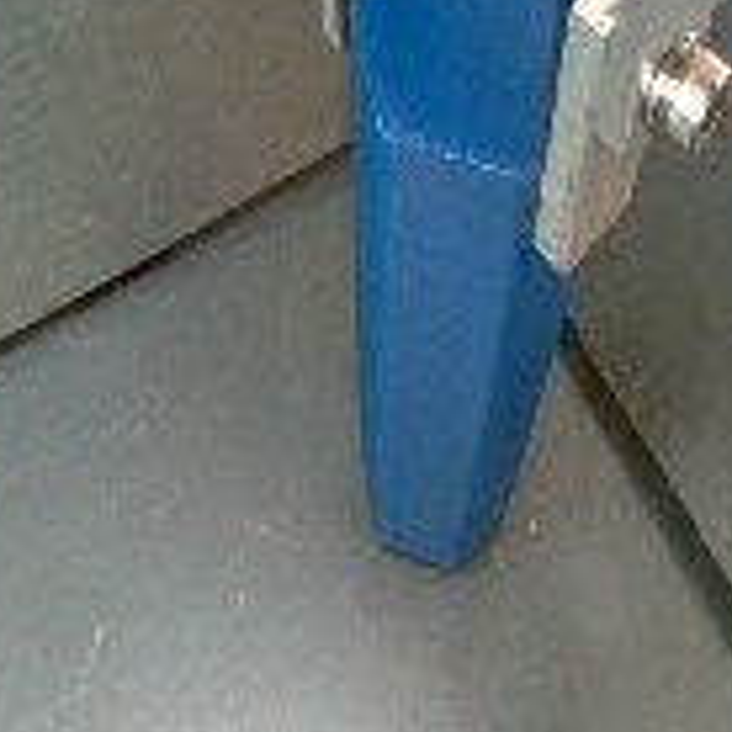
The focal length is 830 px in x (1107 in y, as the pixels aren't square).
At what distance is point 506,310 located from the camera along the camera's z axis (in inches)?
6.53

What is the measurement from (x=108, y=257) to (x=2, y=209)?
0.037m

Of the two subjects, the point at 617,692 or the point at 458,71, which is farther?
the point at 617,692

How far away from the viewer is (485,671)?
25.8 cm

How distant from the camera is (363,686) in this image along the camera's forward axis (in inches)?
10.15

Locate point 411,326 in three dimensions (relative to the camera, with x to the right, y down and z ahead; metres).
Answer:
(0.010, -0.007, 0.179)

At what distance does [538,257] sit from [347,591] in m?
0.136

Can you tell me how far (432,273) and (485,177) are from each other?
2.5 cm

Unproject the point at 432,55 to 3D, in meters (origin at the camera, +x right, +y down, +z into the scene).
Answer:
(0.012, -0.042, 0.148)

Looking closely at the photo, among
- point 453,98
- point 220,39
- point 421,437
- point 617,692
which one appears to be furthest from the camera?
point 220,39

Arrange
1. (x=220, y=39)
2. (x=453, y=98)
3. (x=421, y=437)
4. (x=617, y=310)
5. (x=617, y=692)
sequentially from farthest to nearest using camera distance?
(x=220, y=39)
(x=617, y=310)
(x=617, y=692)
(x=421, y=437)
(x=453, y=98)

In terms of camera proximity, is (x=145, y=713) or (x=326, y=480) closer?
(x=145, y=713)

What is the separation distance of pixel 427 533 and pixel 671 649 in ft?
0.266

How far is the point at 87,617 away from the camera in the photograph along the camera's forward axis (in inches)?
10.60

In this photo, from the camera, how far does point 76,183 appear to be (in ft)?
0.964

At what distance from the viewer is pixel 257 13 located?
0.986 feet

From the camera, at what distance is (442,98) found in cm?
14.4

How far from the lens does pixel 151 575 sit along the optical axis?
273mm

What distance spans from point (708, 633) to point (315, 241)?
0.170 meters

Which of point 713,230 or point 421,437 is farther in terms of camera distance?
point 713,230

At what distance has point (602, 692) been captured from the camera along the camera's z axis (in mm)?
254

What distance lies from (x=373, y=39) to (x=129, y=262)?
179 millimetres

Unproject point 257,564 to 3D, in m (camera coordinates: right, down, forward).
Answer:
(-0.034, 0.047, 0.273)
